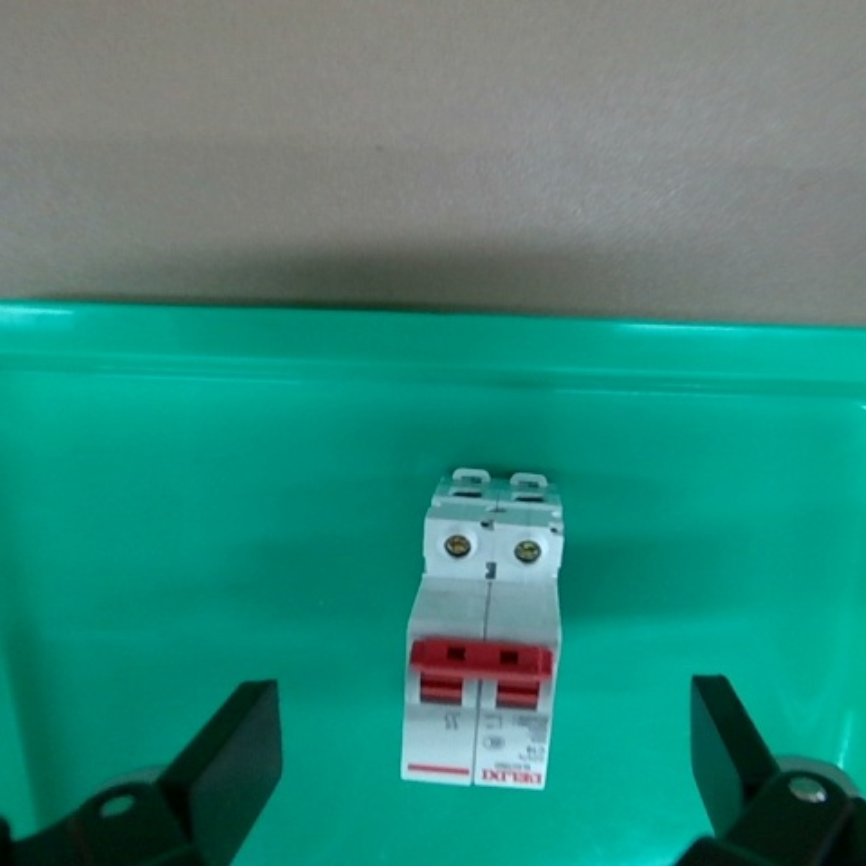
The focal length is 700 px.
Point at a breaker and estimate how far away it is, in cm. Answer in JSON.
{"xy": [484, 617], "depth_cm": 16.6}
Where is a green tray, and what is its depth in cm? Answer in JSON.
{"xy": [192, 488], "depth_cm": 21.8}
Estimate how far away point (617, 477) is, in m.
0.22
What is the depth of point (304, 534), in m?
0.22
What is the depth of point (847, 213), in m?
0.20
